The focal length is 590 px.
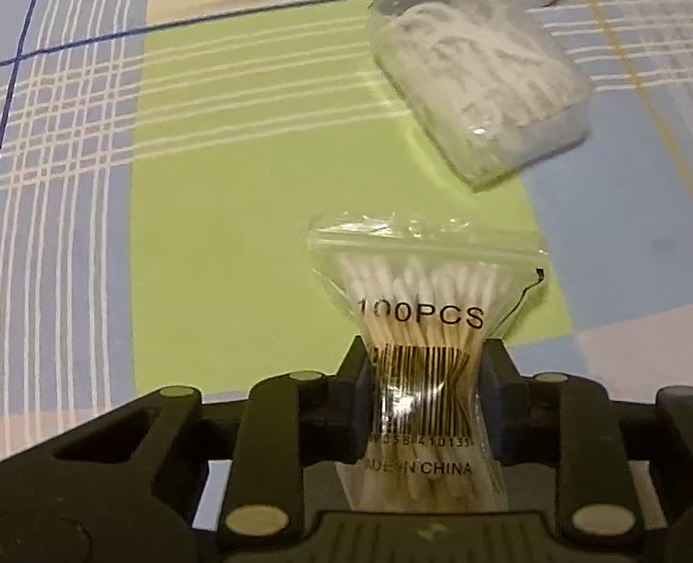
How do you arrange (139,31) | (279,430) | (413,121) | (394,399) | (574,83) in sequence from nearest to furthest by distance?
(279,430) → (394,399) → (574,83) → (413,121) → (139,31)

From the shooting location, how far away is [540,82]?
0.20 metres

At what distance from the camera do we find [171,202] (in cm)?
21.6

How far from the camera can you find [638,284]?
0.19 meters

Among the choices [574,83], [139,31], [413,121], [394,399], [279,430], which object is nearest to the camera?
[279,430]

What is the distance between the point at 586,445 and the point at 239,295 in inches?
5.62

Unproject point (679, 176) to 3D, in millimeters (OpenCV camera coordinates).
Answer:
(131, -40, 206)

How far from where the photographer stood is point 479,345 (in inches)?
5.77

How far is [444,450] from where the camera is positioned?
0.13m

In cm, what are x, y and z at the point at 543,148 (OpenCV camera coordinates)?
(7.2, -4.9, 20.6)

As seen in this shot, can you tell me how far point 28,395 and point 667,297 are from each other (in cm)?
22.9

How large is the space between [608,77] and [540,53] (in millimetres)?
45

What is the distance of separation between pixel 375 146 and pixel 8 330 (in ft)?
0.52

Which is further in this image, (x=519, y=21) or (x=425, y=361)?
(x=519, y=21)

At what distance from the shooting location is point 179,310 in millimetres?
199

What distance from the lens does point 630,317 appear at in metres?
0.19

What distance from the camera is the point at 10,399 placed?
0.19 metres

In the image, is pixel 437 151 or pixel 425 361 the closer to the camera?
pixel 425 361

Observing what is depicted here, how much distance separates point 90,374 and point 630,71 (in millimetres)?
250

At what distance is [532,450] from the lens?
9.8 centimetres

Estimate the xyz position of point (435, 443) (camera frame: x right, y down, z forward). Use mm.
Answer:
(20, 38, 134)

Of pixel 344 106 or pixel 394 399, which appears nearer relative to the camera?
pixel 394 399

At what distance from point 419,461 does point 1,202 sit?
0.652 feet
